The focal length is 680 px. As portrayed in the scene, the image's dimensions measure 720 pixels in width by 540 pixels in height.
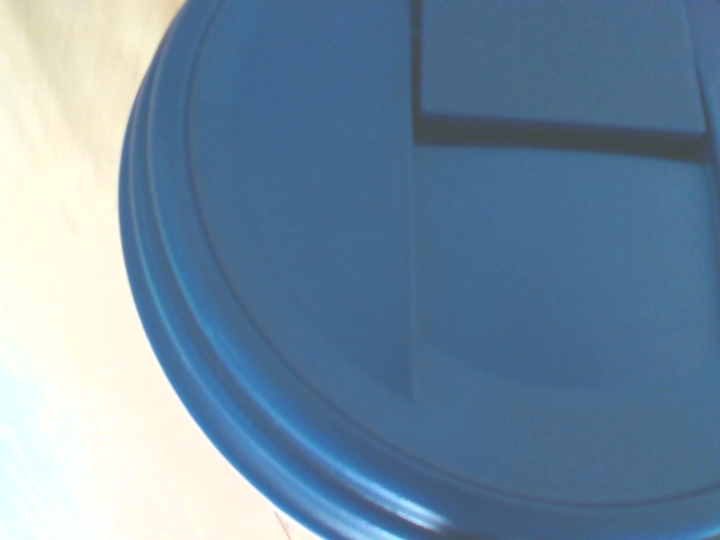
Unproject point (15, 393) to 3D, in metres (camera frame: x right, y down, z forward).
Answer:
(-0.202, 0.076, 0.402)

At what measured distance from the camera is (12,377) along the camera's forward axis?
0.396 m

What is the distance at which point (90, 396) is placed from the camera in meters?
0.421

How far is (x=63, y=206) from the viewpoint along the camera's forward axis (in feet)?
1.159

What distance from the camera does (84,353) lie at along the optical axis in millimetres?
406

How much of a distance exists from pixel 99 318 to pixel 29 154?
0.106 meters

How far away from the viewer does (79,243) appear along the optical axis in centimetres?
36.7

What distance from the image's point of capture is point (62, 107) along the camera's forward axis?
325 mm

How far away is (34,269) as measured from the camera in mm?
367

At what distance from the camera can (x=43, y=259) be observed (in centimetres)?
36.6

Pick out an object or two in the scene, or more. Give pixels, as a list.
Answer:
- blue lid (451,280)

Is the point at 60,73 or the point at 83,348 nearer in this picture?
the point at 60,73

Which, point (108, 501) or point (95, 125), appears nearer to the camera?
point (95, 125)

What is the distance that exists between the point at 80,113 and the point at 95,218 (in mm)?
59

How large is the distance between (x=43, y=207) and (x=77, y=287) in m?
0.052

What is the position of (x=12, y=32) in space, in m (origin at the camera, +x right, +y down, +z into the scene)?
(-0.152, -0.101, 0.299)

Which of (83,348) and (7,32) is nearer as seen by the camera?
(7,32)

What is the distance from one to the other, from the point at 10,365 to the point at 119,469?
11.0 cm
